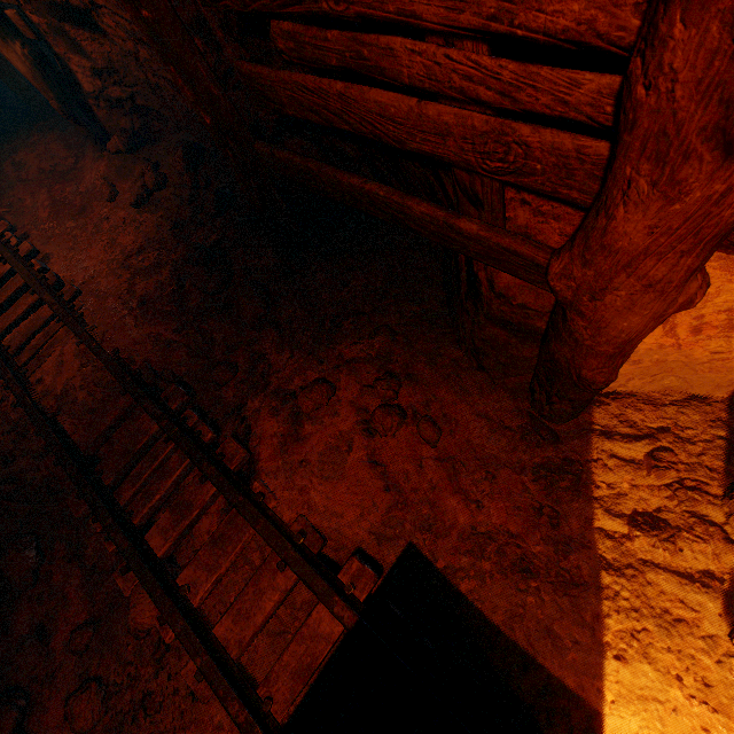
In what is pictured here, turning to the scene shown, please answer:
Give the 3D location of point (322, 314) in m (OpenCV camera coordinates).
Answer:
(-0.38, -0.45, 3.14)

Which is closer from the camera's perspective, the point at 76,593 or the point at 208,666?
the point at 208,666

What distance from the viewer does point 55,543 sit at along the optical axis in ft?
9.75

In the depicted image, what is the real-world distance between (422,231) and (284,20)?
57.0 inches

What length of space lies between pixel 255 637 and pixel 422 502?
1.26m

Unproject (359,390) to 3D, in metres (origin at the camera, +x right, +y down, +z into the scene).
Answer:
(-0.05, 0.17, 2.69)

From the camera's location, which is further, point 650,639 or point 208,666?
point 208,666

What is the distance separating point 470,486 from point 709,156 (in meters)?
2.01

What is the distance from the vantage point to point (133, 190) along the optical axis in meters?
4.55

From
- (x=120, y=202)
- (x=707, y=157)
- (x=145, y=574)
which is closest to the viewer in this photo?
(x=707, y=157)

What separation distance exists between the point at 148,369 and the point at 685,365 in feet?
12.5

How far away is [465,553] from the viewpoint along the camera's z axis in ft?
7.04

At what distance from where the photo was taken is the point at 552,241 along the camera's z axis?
1.75m

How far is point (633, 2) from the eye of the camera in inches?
33.4

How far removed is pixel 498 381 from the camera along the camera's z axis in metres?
2.52

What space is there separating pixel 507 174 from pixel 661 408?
5.80 feet

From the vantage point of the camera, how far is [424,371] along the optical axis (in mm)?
2689

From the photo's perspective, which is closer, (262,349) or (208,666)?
(208,666)

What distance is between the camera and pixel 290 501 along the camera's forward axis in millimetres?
2424

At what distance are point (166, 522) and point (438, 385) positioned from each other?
6.98ft

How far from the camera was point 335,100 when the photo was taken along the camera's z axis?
1.72m

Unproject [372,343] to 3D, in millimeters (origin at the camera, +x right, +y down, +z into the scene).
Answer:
(40, -183, 2850)

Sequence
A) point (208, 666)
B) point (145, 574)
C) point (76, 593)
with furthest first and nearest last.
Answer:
point (76, 593), point (145, 574), point (208, 666)
